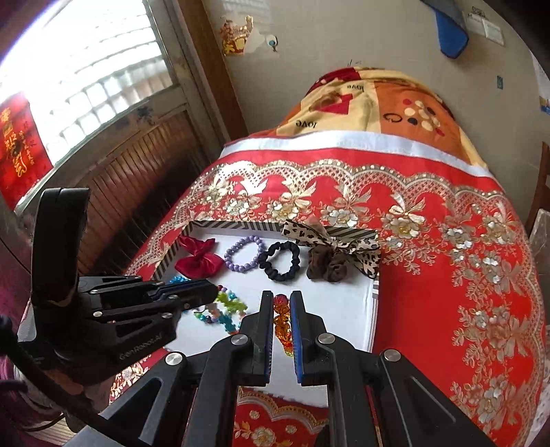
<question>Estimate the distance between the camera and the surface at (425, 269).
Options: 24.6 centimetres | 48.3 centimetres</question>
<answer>24.6 centimetres</answer>
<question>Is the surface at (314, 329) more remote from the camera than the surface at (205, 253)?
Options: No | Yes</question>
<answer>No</answer>
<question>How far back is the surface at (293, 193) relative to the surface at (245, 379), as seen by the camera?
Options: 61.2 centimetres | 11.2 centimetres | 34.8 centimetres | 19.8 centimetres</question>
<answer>34.8 centimetres</answer>
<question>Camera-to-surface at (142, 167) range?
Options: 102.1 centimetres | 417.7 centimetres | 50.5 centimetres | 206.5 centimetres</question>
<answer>50.5 centimetres</answer>
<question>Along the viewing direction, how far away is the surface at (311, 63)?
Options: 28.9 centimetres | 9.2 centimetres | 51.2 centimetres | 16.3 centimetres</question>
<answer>51.2 centimetres</answer>
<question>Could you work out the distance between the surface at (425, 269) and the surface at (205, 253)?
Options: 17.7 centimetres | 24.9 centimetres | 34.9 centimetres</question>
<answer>34.9 centimetres</answer>
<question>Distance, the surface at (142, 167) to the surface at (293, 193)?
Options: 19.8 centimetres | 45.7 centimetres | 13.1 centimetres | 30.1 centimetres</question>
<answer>45.7 centimetres</answer>
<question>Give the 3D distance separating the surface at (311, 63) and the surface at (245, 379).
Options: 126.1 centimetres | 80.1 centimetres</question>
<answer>80.1 centimetres</answer>
